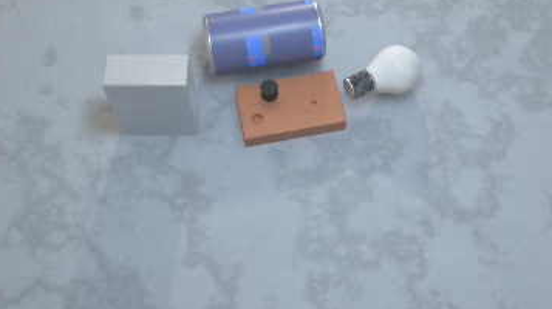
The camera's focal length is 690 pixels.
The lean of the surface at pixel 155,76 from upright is 89°.
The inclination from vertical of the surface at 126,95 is 0°.
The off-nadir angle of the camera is 24°.
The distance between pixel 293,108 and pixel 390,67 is 4.2 inches.
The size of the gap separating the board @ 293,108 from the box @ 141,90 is 1.5 inches.
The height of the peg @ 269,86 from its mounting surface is 0.6 inches.
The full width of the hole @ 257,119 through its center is 0.5 inches.
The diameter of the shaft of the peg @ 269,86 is 0.7 inches.
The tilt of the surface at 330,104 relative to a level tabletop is 0°.
